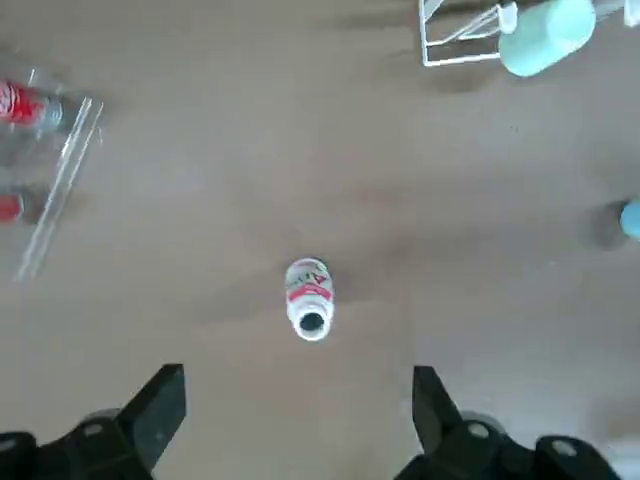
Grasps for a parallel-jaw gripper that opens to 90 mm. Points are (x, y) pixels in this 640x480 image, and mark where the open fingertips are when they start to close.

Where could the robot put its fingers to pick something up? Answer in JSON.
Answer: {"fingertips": [[276, 303], [346, 314]]}

